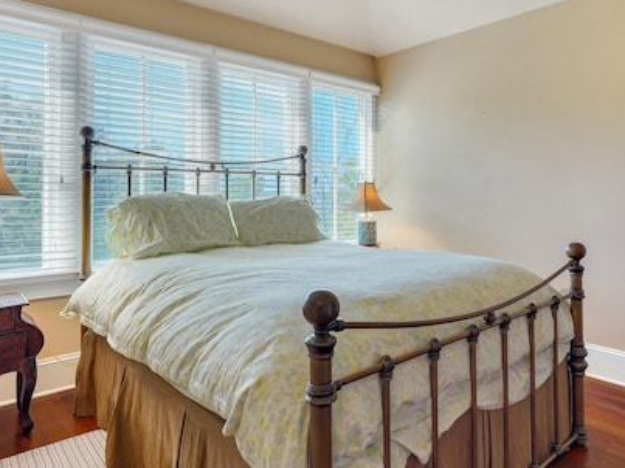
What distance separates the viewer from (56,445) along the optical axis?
7.70ft

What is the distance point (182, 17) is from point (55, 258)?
5.74 ft

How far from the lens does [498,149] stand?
10.5 ft

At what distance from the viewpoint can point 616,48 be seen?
2503 mm

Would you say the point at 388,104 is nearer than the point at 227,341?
No

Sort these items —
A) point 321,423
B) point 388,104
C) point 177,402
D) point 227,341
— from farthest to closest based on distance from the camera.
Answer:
1. point 388,104
2. point 177,402
3. point 227,341
4. point 321,423

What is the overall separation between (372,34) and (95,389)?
3293 millimetres

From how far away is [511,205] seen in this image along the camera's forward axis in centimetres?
315

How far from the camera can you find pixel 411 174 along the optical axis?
395 cm

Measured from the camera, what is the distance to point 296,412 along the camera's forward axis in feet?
3.58

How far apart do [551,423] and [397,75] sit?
312 centimetres

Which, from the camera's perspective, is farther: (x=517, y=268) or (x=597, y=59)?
(x=597, y=59)

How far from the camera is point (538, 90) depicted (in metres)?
2.92

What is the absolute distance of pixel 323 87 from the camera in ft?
12.9

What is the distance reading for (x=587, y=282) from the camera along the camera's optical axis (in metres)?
2.78

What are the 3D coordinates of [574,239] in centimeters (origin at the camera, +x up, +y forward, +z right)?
(-4, 280, 171)

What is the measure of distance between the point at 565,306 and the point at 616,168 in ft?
3.95

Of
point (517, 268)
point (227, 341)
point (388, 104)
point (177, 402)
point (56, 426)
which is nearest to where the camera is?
point (227, 341)

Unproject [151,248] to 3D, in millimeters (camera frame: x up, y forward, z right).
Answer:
(-66, 2459, -791)

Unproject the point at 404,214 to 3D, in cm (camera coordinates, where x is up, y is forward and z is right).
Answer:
(18, 404, 83)

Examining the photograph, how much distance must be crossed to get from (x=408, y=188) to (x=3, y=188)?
281cm

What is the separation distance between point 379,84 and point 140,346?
10.9 feet

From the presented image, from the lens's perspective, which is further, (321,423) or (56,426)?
(56,426)
